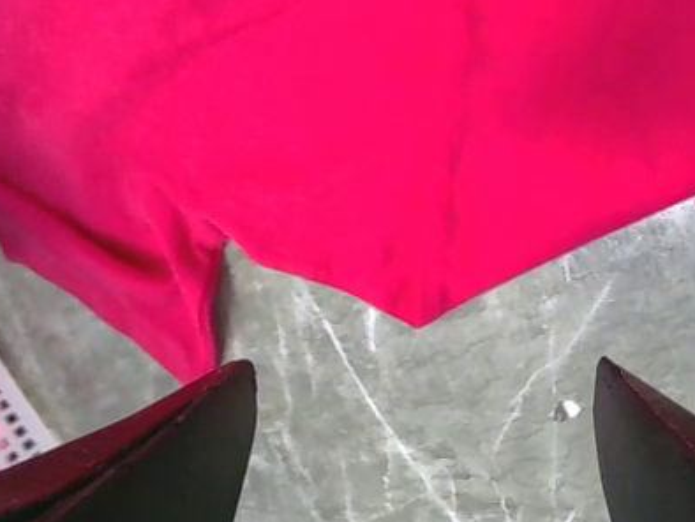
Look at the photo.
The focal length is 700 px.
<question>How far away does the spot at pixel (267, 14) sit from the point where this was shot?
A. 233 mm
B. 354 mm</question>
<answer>A</answer>
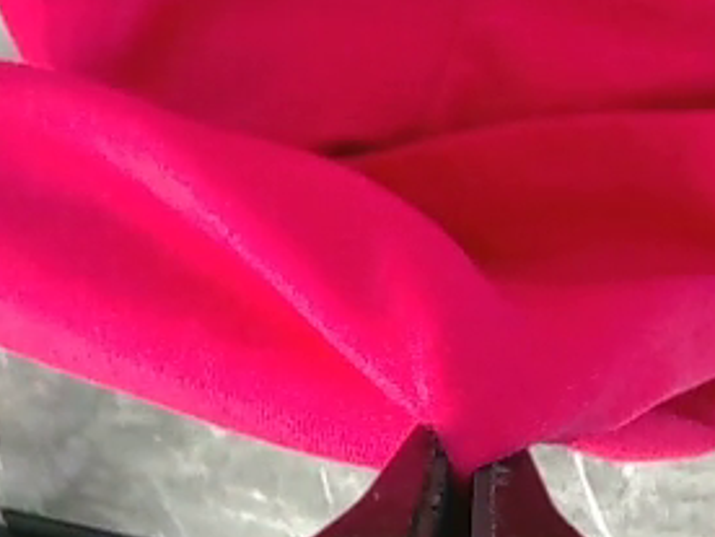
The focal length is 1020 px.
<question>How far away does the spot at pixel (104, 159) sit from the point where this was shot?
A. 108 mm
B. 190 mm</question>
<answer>B</answer>
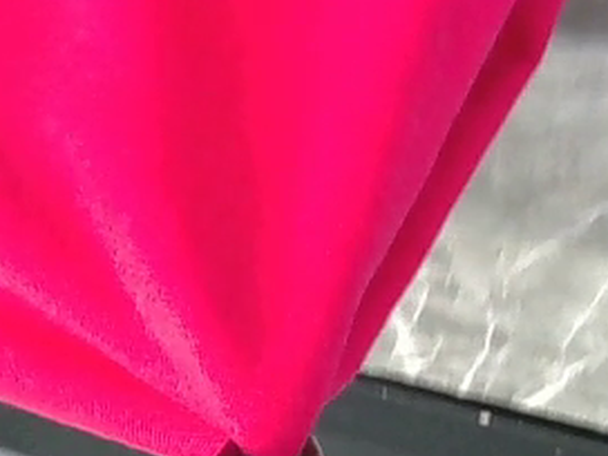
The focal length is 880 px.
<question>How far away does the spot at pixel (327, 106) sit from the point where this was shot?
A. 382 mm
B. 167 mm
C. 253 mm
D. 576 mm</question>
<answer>B</answer>
